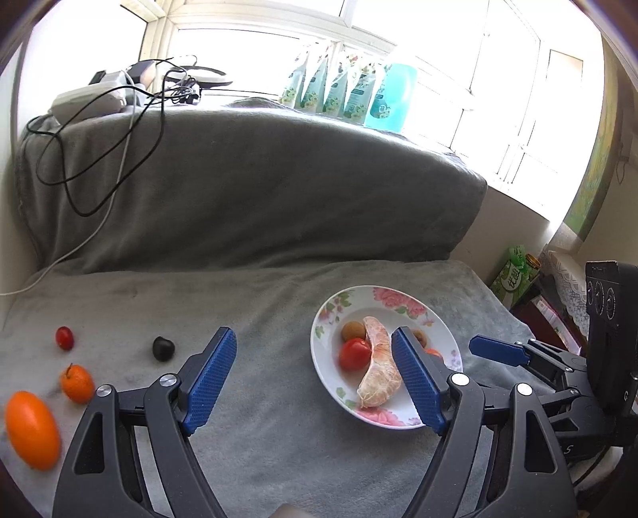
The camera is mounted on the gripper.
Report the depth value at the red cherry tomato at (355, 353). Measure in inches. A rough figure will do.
9 inches
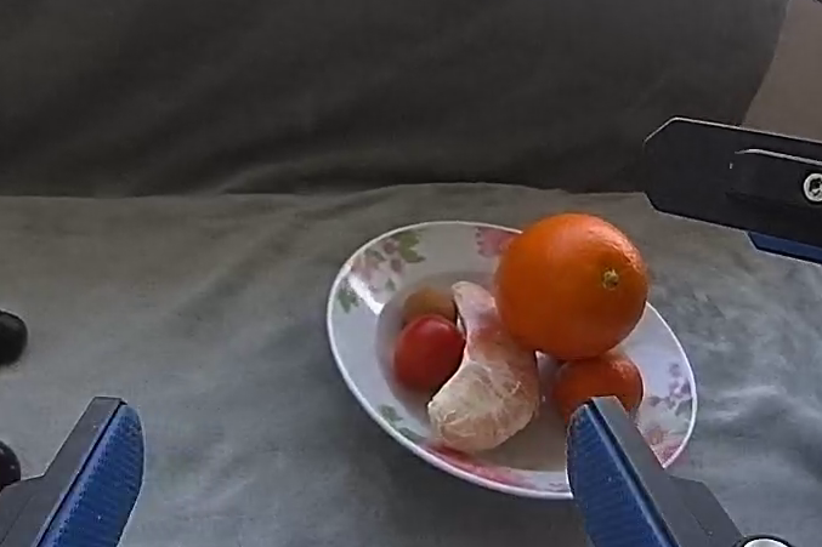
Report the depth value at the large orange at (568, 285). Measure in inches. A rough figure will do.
12 inches
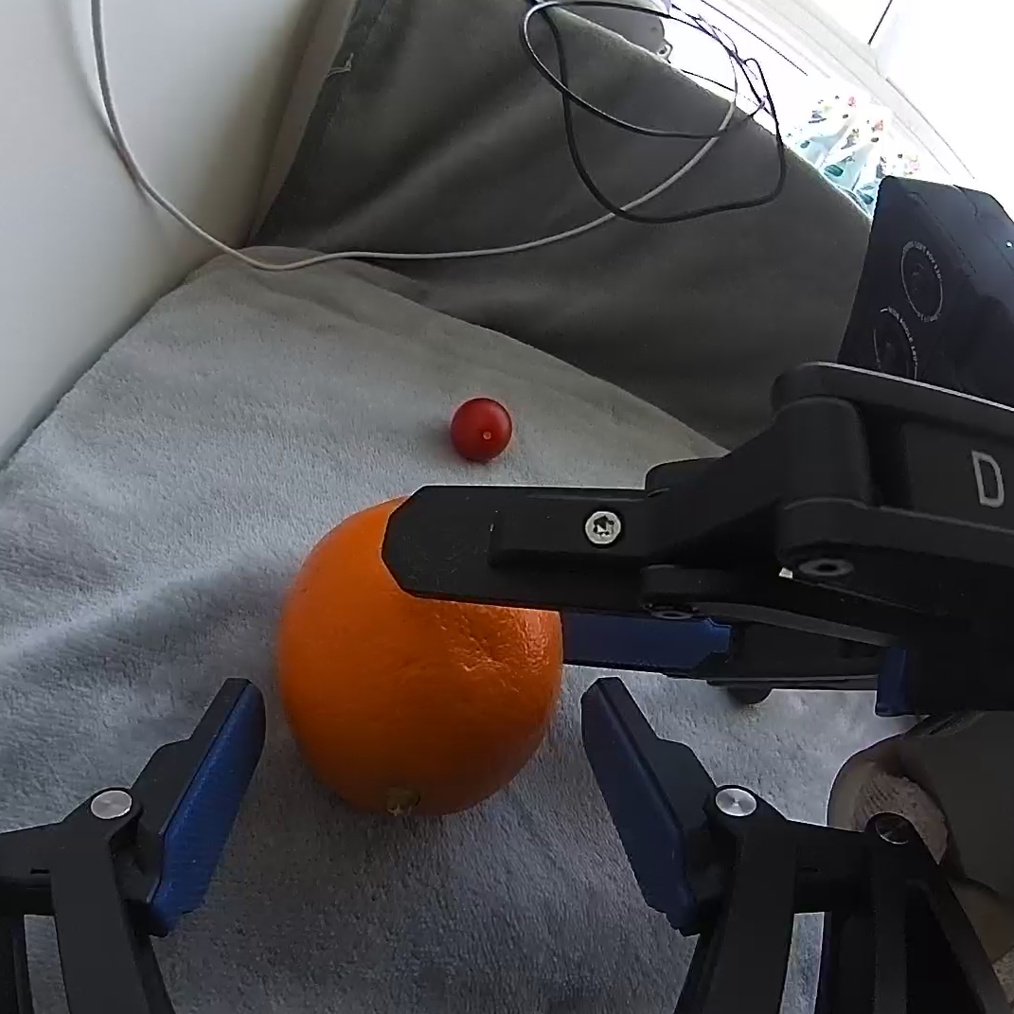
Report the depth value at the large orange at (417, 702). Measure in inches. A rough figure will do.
4 inches
